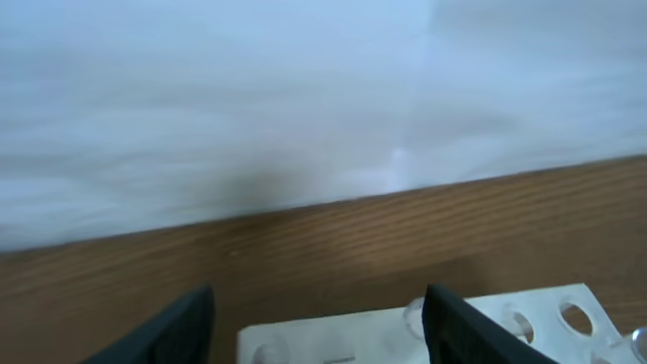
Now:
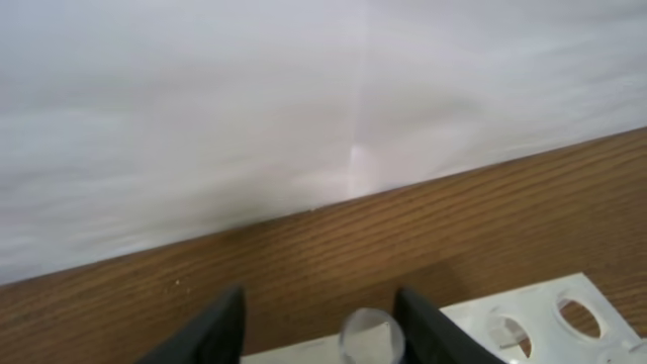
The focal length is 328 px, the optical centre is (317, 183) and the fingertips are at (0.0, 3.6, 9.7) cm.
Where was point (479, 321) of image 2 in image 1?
[494, 312]
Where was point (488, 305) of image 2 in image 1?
[502, 301]
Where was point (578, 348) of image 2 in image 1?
[571, 342]
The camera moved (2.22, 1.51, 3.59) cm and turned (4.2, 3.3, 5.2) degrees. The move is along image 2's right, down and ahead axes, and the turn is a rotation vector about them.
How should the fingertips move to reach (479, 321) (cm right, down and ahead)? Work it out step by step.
In image 1: (494, 312)
Lens distortion: small
Corrected for the turn = (494, 312) rotated by (-4.2, -3.3, -5.2) degrees = (487, 320)
Parallax in x = 487 - 479 = 8 px, too small to triangulate
Depth: about 12.7 cm
Right of the camera = (x - centre x) * depth / focal length = (479 - 317) * 12.7 / 328 = 6.3 cm
Down from the camera = (y - centre y) * depth / focal length = (321 - 183) * 12.7 / 328 = 5.3 cm
From the fingertips = (right, down, depth) - fingertips = (6.3, 5.3, 12.7) - (0.0, 3.6, 9.7) = (6.3, 1.7, 3.0) cm
Is that point where the fingertips would close? no
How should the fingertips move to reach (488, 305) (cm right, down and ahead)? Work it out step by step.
In image 1: (502, 301)
Lens distortion: small
Corrected for the turn = (502, 301) rotated by (-4.2, -3.3, -5.2) degrees = (493, 308)
Parallax in x = 493 - 488 = 5 px, too small to triangulate
Depth: about 13.1 cm
Right of the camera = (x - centre x) * depth / focal length = (488 - 317) * 13.1 / 328 = 6.8 cm
Down from the camera = (y - centre y) * depth / focal length = (305 - 183) * 13.1 / 328 = 4.9 cm
From the fingertips = (right, down, depth) - fingertips = (6.8, 4.9, 13.1) - (0.0, 3.6, 9.7) = (6.8, 1.3, 3.4) cm
Is that point where the fingertips would close? no
